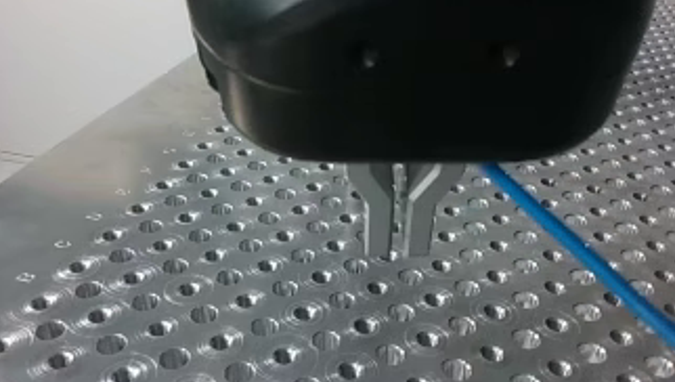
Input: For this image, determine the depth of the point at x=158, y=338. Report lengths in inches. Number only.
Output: 7.6
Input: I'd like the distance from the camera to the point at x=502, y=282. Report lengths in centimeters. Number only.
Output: 22.5
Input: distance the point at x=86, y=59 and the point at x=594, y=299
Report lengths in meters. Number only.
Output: 1.420
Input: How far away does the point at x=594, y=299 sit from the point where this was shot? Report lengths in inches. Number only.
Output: 8.6
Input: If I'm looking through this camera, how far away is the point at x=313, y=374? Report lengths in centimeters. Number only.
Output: 18.3
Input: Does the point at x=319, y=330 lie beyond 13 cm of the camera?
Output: Yes
